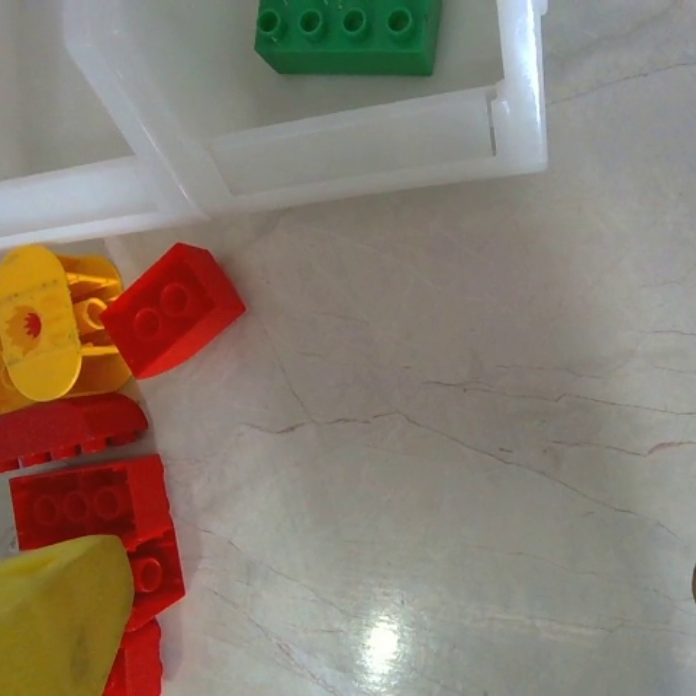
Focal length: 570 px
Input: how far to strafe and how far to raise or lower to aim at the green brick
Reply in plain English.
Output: 3.5 cm left and 8.3 cm up to line up with the green brick.
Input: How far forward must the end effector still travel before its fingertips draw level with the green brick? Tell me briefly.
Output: Estimated 15.9 cm.
